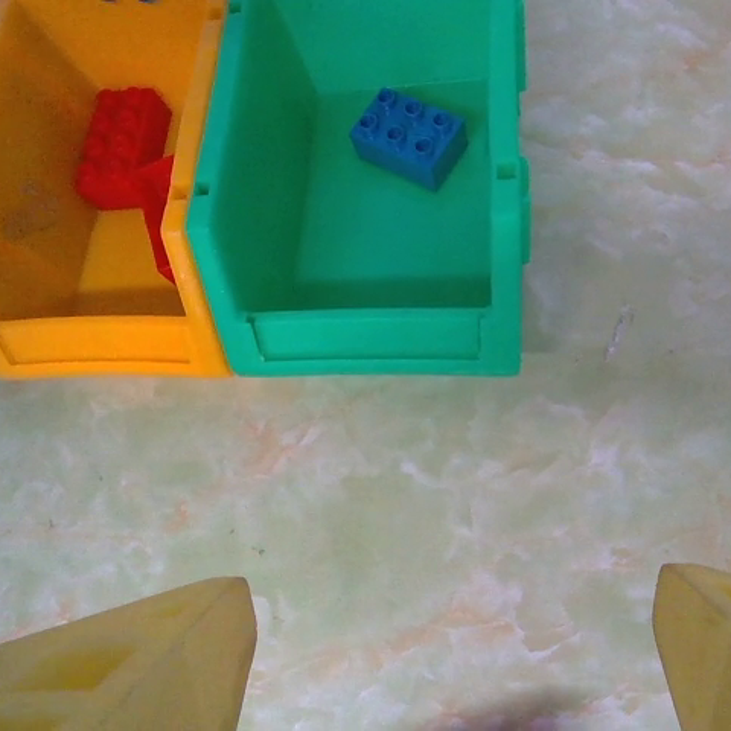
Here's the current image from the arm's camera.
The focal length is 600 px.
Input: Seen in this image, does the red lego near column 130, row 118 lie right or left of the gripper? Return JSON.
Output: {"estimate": "left"}
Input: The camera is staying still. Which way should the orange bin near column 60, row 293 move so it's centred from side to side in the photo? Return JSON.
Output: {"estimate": "right"}
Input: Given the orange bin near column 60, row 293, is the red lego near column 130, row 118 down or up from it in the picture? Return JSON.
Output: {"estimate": "up"}
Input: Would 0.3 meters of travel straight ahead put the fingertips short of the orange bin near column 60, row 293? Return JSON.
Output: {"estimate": false}
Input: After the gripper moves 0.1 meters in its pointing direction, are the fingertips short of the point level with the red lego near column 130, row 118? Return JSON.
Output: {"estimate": true}
